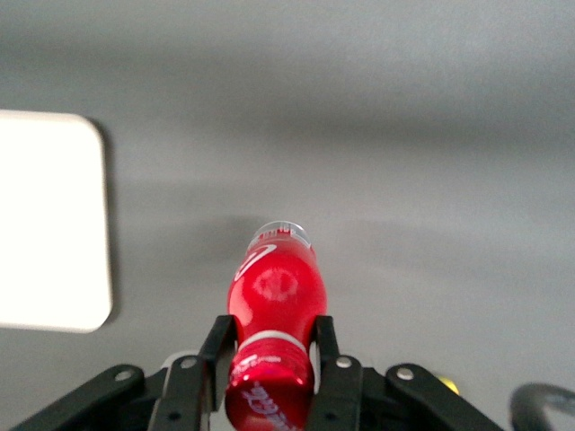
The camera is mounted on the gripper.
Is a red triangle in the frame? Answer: no
Please give distance of the surface at <546, 334> from the surface at <167, 264>. No need to be exact. Answer: It comes to 0.49 meters.
How far does the surface at <475, 65> lie from the point of view of this shot? No need to be exact. Answer: 0.38 meters.
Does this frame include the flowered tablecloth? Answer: no
Can you tell how far the bottle is from the camera? No need to be exact. Answer: I'd say 0.13 meters.
